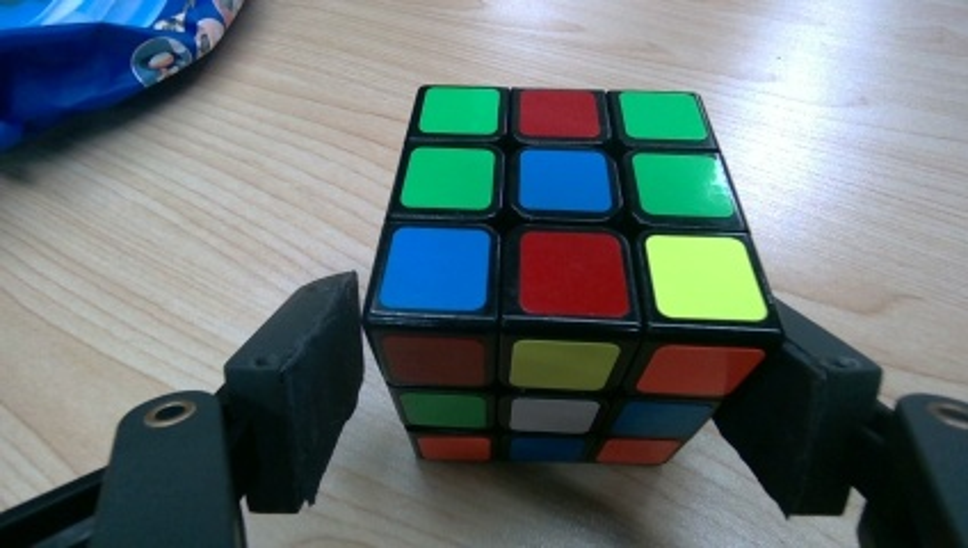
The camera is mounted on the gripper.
Is the breadth of the scrambled multicoloured puzzle cube located at <569, 313> smaller than 0.03 m? Write 1 for yes and 0 for no.
0
Along its longest axis, how long is the scrambled multicoloured puzzle cube located at <569, 313>? [m] Reply in plain English.
Looks like 0.072 m.
Find the distance between the blue pack located at <90, 51> and the camera. [m] Reply in plain English.
0.163 m, roughly.
